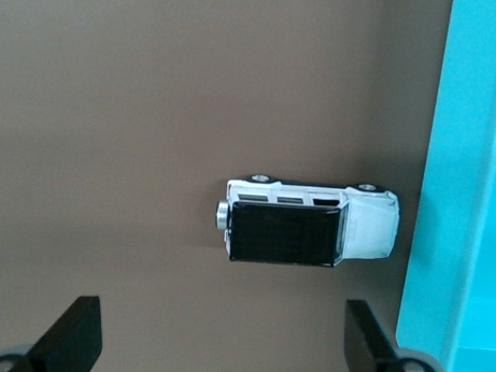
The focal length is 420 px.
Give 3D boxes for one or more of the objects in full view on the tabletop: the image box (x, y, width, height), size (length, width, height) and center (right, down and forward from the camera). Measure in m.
- white toy car: [216, 174, 183, 93], [0.124, 0.050, 0.049], [0.042, 0.022, 0.297] m

